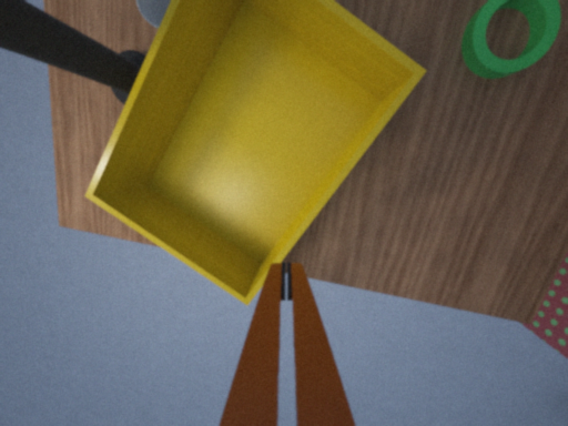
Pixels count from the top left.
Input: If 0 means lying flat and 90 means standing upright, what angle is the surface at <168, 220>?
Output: about 90 deg
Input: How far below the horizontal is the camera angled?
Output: about 76 deg
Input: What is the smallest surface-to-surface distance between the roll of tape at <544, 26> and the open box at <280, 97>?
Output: about 4.8 inches
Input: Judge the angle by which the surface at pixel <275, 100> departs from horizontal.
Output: about 0 deg
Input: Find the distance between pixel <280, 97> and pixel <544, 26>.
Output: about 14.8 inches
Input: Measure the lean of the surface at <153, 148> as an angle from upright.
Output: about 0 deg
